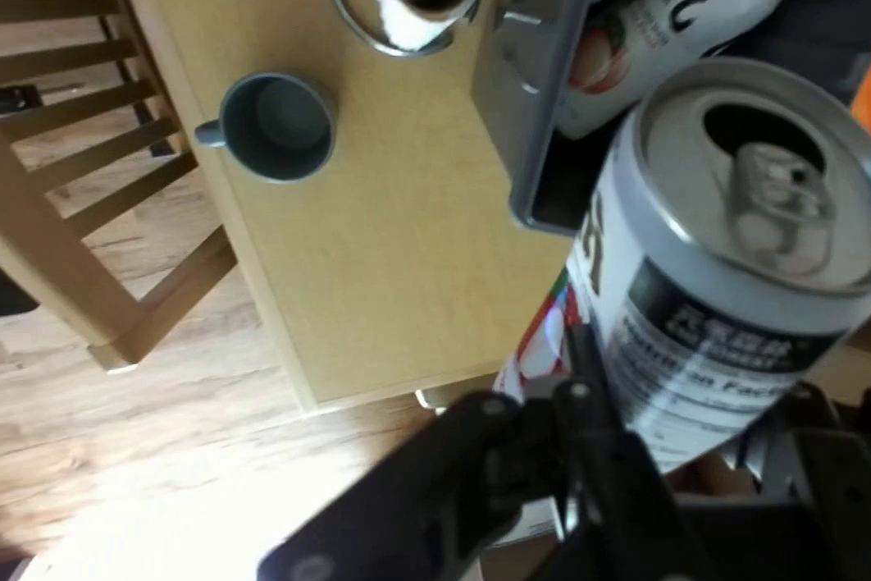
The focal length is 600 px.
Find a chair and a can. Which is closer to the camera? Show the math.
Chair: pixel (65, 249), depth ≈ 50.6 cm
Can: pixel (694, 361), depth ≈ 11.1 cm
Depths: 11.1 < 50.6
Answer: can
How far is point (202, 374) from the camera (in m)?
1.652
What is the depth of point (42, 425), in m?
1.628
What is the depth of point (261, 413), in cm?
174.5
